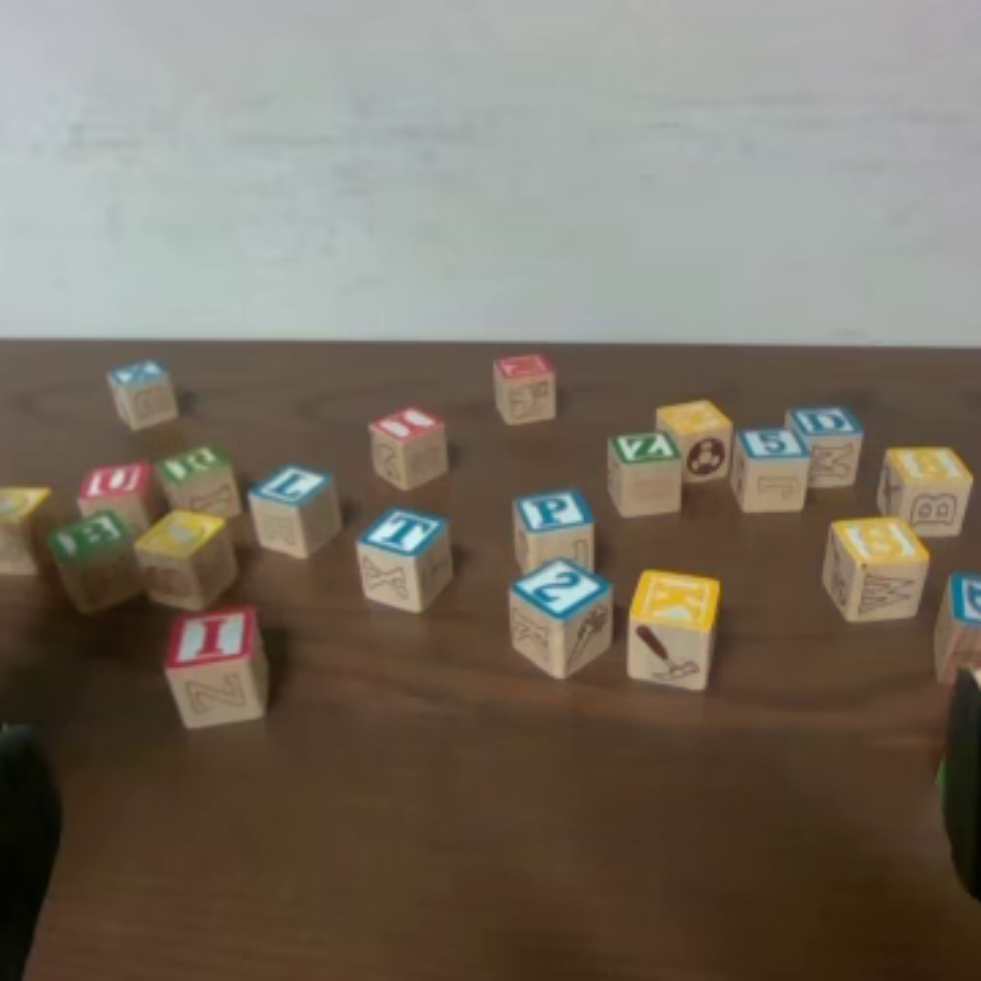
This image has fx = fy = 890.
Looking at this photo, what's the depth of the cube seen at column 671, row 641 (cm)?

I'd estimate 32.4 centimetres.

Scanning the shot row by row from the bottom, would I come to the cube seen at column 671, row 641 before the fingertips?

No.

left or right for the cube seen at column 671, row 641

The cube seen at column 671, row 641? right.

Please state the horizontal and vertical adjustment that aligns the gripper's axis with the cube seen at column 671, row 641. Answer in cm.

The gripper should go 6.3 centimetres right and 11.5 centimetres down.

